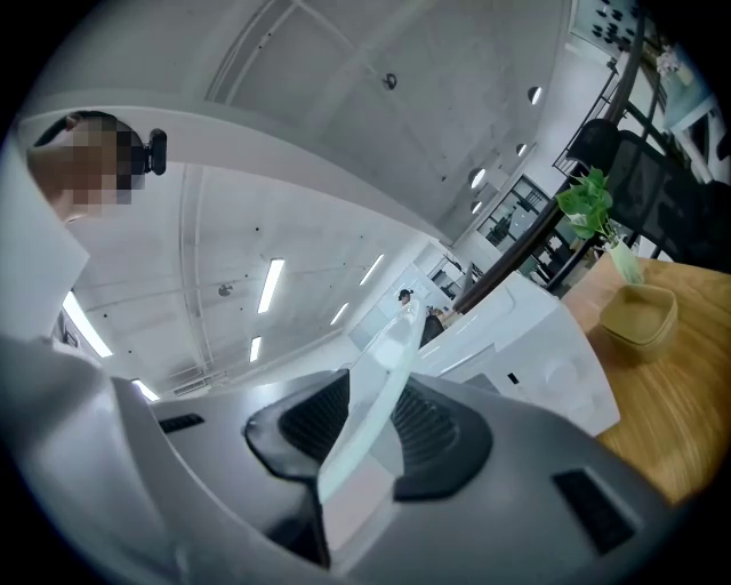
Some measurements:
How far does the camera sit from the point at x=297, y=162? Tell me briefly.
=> Depth: 32.3 in.
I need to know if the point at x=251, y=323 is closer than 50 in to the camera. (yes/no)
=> no
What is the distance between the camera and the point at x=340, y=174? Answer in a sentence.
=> Its depth is about 42.8 in.
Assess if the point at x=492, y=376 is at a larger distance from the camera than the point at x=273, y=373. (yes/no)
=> no
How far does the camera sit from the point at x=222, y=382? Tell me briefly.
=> 115.1 in, roughly.
